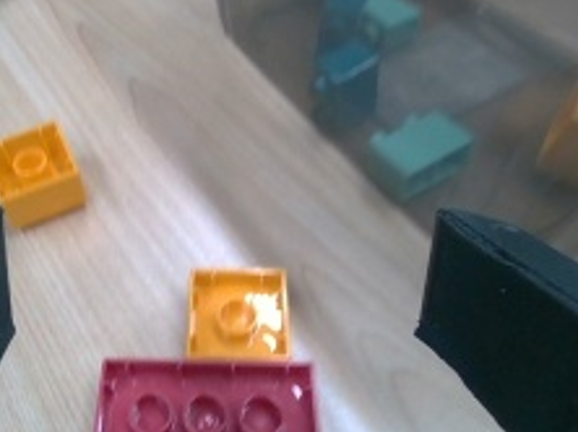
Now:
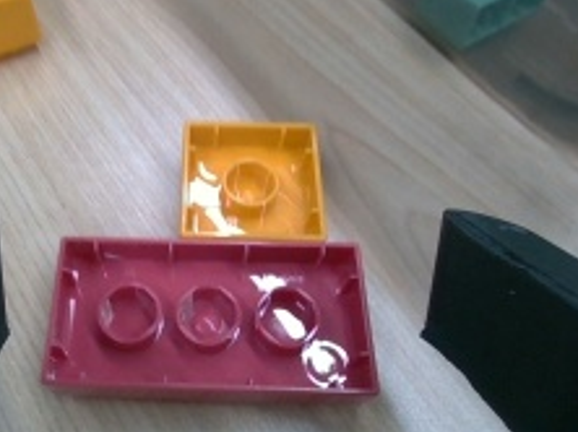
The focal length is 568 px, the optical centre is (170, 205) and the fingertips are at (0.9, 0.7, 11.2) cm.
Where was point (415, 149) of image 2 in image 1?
[367, 282]
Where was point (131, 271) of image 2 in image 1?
[152, 383]
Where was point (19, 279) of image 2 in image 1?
[73, 386]
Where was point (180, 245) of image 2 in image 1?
[187, 364]
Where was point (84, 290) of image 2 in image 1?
[119, 396]
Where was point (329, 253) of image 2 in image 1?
[291, 370]
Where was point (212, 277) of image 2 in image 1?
[209, 387]
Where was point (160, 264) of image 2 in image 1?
[173, 377]
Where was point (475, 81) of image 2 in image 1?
[414, 224]
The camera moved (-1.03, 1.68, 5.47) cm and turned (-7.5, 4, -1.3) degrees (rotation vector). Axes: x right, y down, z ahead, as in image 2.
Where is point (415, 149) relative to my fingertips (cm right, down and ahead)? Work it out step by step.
Same point in image 1: (367, 282)
Lens distortion: small
Corrected for the turn = (367, 282) rotated by (7.5, -4, 1.3) degrees = (321, 210)
Disparity in x = 321 − 415 = -94 px
Pixels from centre = 321 − 170 = 151 px
Depth = (focal length × move right − pixels from centre × move ahead) / disparity = (568 × (-1.03) − 151 × 5.47) / (-94) = (-585.04 − 825.97) / (-94) = -1411.01 / (-94) = 15.0 cm
Right of the camera = (x − centre x) × depth / focal length = (415 − 170) × 15.0 / 568 = 6.5 cm
Down from the camera = (y − centre y) × depth / focal length = (149 − 205) × 15.0 / 568 = -1.5 cm
From the fingertips = (right, down, depth) − fingertips = (6.5, -1.5, 15.0) − (0.9, 0.7, 11.2) = (5.6, -2.2, 3.8) cm
If I closed now, would that point be between the fingertips? no
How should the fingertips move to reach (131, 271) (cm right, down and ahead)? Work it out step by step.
Same point in image 1: (152, 383)
Lens distortion: small
Corrected for the turn = (152, 383) rotated by (7.5, -4, 1.3) degrees = (110, 304)
Disparity in y = 304 − 271 = 33 px
Pixels from centre = 304 − 205 = 99 px
Depth = (focal length × move down − pixels from centre × move ahead) / disparity = (568 × 1.68 − 99 × 5.47) / 33 = (954.24 − 541.53) / 33 = 412.71 / 33 = 12.5 cm
Right of the camera = (x − centre x) × depth / focal length = (131 − 170) × 12.5 / 568 = -0.9 cm
Down from the camera = (y − centre y) × depth / focal length = (271 − 205) × 12.5 / 568 = 1.5 cm
From the fingertips = (right, down, depth) − fingertips = (-0.9, 1.5, 12.5) − (0.9, 0.7, 11.2) = (-1.8, 0.8, 1.3) cm
If I closed now, would that point be between the fingertips? maybe
